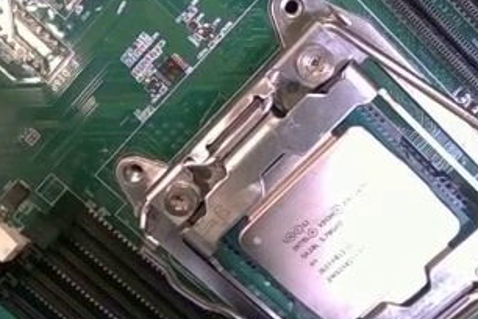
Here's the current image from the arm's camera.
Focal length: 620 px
Suppose I rotate this shot 90° clockwise to make it portrait. Will the chip @ (372, 230) sit lower or higher in the frame than the shiny bare-metal bracket? Lower
Suppose someone rolled the chip @ (372, 230) directly at the socket. Would it head toward the left or right of the photo? Left
If each object's y is its pixel distance from the top edge of the image, which is farther from zero, the shiny bare-metal bracket or the chip @ (372, 230)? The chip
